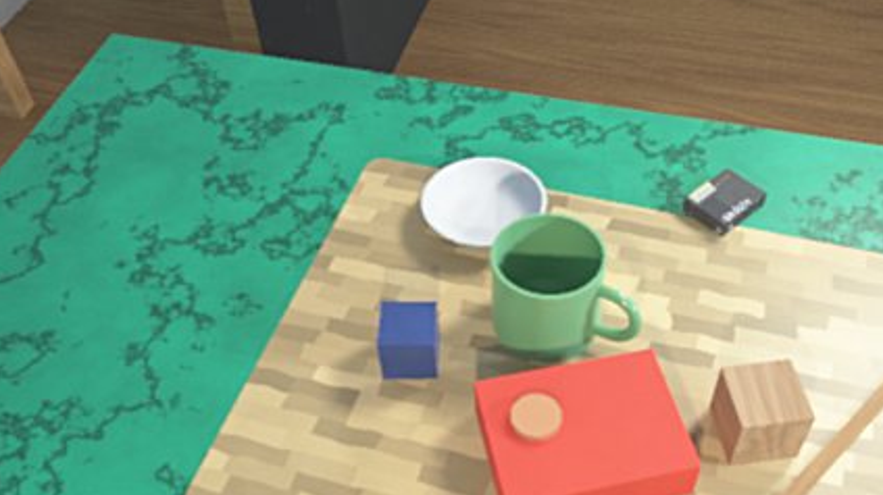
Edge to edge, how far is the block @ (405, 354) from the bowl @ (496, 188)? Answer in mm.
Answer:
78
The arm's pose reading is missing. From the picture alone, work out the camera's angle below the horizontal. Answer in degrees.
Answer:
47
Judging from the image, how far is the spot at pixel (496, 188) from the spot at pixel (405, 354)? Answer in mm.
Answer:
212
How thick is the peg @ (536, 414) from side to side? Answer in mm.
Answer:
34
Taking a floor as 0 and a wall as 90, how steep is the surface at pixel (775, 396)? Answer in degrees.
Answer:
0
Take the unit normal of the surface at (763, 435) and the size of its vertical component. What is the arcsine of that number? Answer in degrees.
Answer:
1
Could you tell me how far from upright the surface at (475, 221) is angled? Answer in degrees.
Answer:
90
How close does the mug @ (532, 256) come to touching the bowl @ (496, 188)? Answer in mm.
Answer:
27
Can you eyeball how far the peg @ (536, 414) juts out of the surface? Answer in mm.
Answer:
6
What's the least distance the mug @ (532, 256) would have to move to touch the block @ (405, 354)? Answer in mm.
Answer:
42
